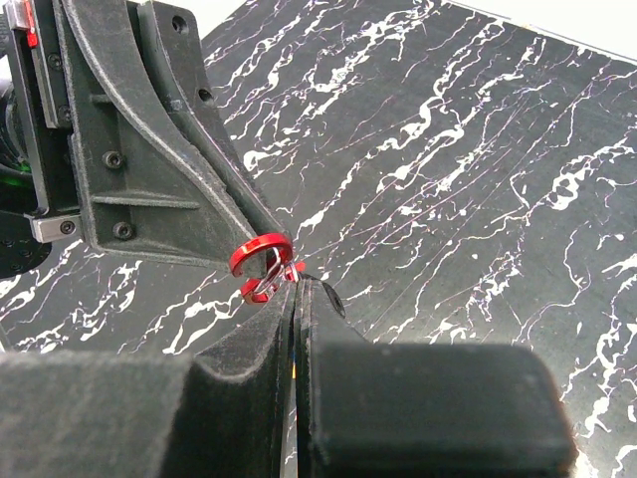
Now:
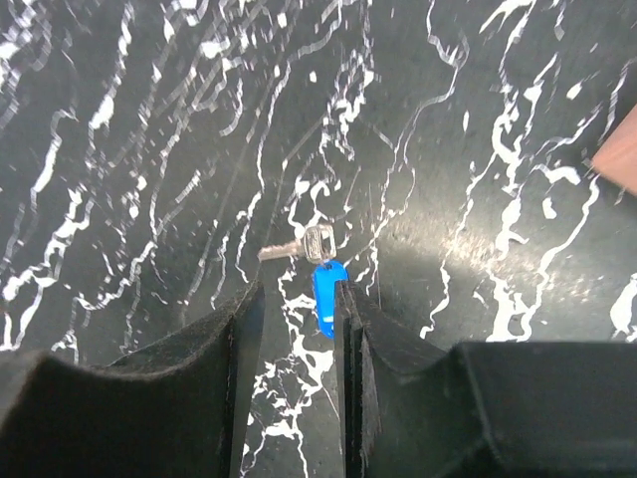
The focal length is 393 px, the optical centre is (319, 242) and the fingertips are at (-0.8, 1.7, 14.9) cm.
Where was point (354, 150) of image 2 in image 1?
[491, 316]
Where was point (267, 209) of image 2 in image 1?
[414, 331]
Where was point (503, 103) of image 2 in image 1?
[609, 325]
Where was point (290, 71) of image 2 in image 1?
[459, 246]
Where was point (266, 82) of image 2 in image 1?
[440, 246]
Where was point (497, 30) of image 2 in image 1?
[614, 276]
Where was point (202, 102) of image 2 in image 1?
[389, 239]
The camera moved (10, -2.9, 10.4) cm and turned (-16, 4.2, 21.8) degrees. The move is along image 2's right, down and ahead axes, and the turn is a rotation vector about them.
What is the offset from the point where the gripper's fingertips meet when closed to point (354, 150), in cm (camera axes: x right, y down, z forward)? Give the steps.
Match in image 1: (491, 316)
Lens distortion: small
Without the rotation = (491, 316) rotated by (16, -4.2, -21.8) degrees = (454, 145)
Shift in x = 454 - 354 = 100 px
Pixels from centre = 454 - 319 = 135 px
Depth = (focal length * move right - pixels from centre * move ahead) / shift = (393 * 10 - 135 * 10.4) / 100 = (3930 - 1404) / 100 = 2526 / 100 = 25.3 cm
Right of the camera = (x - centre x) * depth / focal length = (354 - 319) * 25.3 / 393 = 2.3 cm
Down from the camera = (y - centre y) * depth / focal length = (150 - 242) * 25.3 / 393 = -5.9 cm
From the fingertips = (right, down, depth) - fingertips = (2.3, -5.9, 25.3) - (-0.8, 1.7, 14.9) = (3.1, -7.6, 10.4) cm
If I closed now, would that point be between the fingertips? no
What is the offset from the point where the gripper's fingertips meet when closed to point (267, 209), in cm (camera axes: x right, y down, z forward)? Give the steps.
Match in image 1: (414, 331)
Lens distortion: small
Without the rotation = (414, 331) rotated by (16, -4.2, -21.8) degrees = (389, 187)
Shift in x = 389 - 267 = 122 px
Pixels from centre = 389 - 319 = 70 px
Depth = (focal length * move right - pixels from centre * move ahead) / shift = (393 * 10 - 70 * 10.4) / 122 = (3930 - 728) / 122 = 3202 / 122 = 26.2 cm
Right of the camera = (x - centre x) * depth / focal length = (267 - 319) * 26.2 / 393 = -3.5 cm
Down from the camera = (y - centre y) * depth / focal length = (209 - 242) * 26.2 / 393 = -2.2 cm
From the fingertips = (right, down, depth) - fingertips = (-3.5, -2.2, 26.2) - (-0.8, 1.7, 14.9) = (-2.7, -3.9, 11.3) cm
If I closed now, would that point be between the fingertips? no
